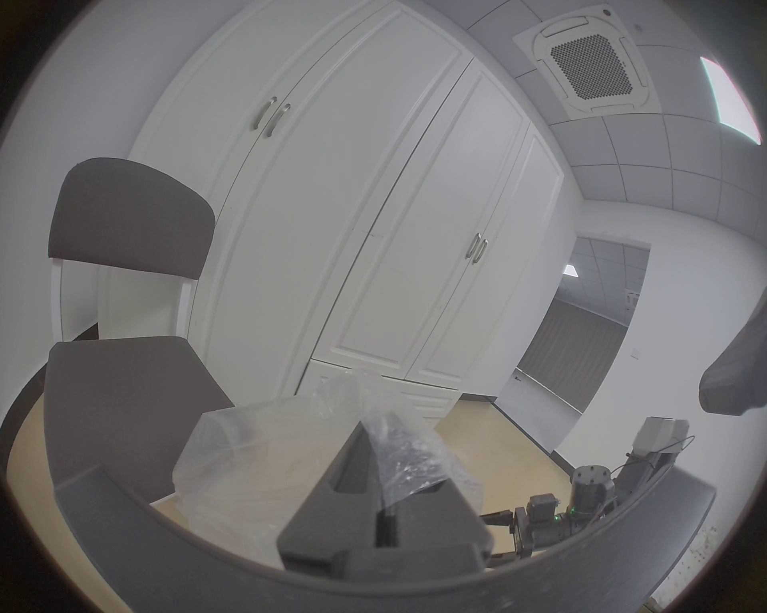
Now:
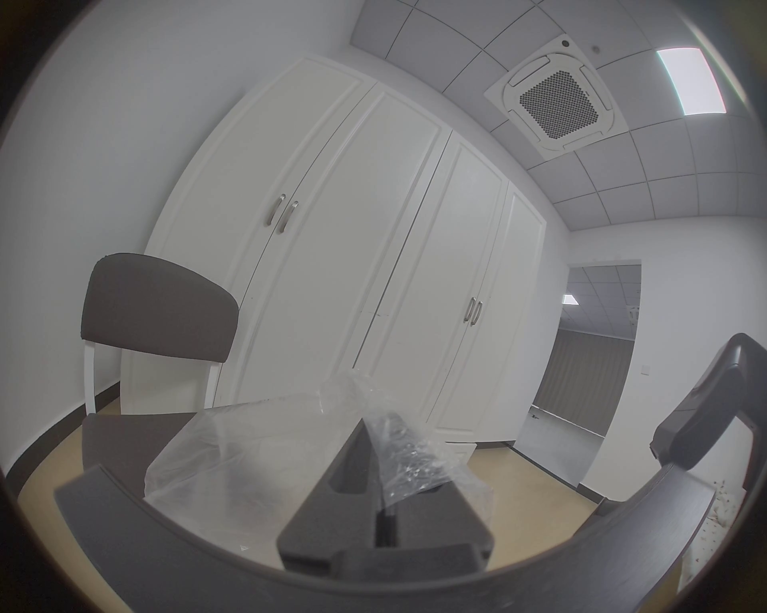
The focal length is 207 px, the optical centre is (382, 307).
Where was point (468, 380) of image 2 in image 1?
[462, 323]
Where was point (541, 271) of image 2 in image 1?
[548, 232]
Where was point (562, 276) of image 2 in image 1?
[568, 242]
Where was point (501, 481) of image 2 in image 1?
[480, 434]
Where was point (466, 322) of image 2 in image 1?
[468, 259]
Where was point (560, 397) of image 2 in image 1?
[544, 365]
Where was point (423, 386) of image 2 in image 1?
[414, 321]
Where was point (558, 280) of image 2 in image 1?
[564, 245]
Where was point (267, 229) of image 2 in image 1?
[252, 133]
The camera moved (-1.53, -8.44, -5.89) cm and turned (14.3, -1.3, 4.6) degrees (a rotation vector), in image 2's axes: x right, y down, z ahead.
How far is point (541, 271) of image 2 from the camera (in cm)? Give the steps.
Match in image 1: (548, 232)
Lens distortion: too large to triangulate
Estimated depth: about 183.6 cm
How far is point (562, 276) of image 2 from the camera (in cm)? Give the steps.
Match in image 1: (568, 242)
Lens distortion: too large to triangulate
Estimated depth: about 207.8 cm
